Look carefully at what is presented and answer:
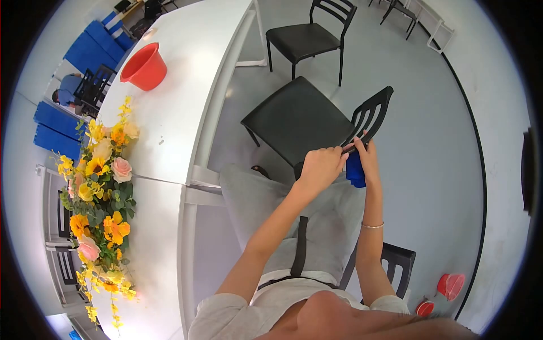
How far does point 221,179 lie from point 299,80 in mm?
602

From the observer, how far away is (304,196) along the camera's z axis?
0.351 metres

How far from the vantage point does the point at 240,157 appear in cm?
117.3

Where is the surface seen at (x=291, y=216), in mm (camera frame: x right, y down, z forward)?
(47, 94, 357)

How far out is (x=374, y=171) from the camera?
357 millimetres

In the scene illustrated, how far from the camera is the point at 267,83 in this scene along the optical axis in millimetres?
1254

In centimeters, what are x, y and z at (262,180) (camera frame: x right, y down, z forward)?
(-2.8, 4.0, 78.3)

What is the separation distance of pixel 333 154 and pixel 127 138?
614 mm

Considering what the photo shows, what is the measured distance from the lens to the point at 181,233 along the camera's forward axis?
43.4cm

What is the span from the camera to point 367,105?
506mm

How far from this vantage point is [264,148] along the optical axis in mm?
1196

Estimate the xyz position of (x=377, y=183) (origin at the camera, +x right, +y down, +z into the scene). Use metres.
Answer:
(0.253, 0.027, 0.347)

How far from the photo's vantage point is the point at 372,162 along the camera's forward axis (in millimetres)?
358

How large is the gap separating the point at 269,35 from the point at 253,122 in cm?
67.9

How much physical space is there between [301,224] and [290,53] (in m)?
0.917

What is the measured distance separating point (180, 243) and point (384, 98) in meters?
0.735

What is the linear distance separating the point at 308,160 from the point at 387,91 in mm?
340

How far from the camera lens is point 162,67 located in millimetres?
485
